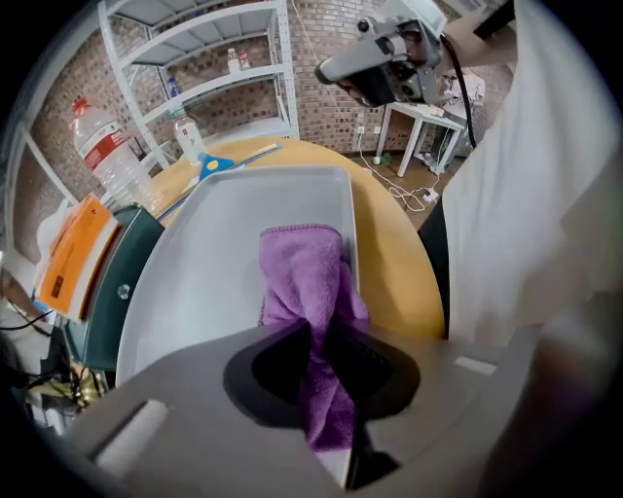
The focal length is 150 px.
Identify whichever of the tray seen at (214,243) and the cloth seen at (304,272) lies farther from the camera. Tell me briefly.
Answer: It would be the tray.
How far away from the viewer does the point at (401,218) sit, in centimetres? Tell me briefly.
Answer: Roughly 19.1 cm.
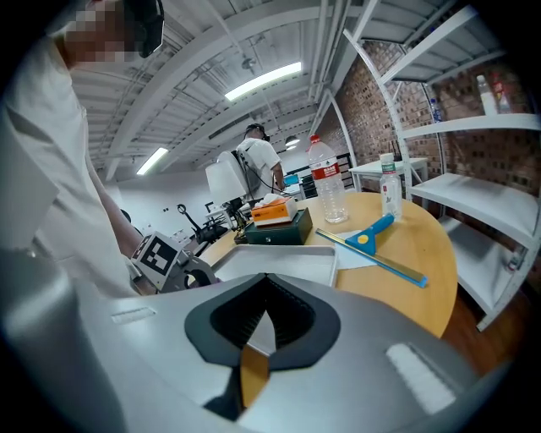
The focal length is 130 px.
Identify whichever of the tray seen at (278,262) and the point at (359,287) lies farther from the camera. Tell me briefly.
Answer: It would be the tray seen at (278,262).
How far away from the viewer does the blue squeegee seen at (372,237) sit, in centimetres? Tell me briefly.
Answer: Roughly 25.3 cm.
